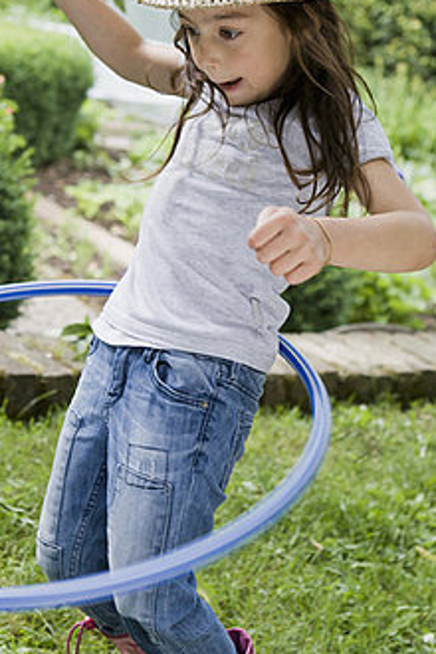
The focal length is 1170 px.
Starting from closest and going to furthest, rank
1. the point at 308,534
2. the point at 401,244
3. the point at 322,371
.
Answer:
1. the point at 401,244
2. the point at 308,534
3. the point at 322,371

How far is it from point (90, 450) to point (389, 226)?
0.64m

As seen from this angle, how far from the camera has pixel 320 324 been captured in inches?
186

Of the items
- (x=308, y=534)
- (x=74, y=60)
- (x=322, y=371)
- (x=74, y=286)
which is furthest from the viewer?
(x=74, y=60)

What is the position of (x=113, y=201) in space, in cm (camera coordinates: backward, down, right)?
(-622, -67, -56)

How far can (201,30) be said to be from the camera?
1.80 metres

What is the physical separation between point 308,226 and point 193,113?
0.58 meters

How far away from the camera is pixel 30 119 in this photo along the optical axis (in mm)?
6761

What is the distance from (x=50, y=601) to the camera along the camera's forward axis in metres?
1.44

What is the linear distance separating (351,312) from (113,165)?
252 cm

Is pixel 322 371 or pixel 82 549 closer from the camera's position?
pixel 82 549

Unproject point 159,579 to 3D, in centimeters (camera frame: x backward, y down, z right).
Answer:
(-147, 31, -7)

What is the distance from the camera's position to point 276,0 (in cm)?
172

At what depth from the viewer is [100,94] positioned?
8232 mm

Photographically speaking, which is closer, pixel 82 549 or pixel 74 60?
pixel 82 549

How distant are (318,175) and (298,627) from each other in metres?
1.11

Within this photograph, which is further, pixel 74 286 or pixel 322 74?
pixel 74 286

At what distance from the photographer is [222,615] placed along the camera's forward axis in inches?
99.7

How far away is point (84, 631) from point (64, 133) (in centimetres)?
515

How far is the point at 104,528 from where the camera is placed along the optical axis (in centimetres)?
202

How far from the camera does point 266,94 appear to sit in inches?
74.1

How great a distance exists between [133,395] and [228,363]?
16 cm

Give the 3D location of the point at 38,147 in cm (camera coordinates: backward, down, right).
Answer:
(-688, -107, -107)
